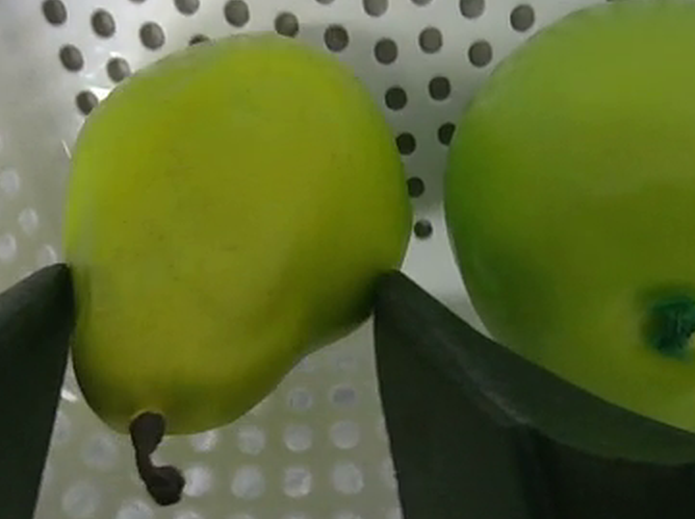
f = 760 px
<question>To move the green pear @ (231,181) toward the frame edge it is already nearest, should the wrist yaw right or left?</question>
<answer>right</answer>
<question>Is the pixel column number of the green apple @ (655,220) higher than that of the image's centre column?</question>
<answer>yes</answer>
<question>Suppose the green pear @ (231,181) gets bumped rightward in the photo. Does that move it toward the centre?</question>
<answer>yes</answer>
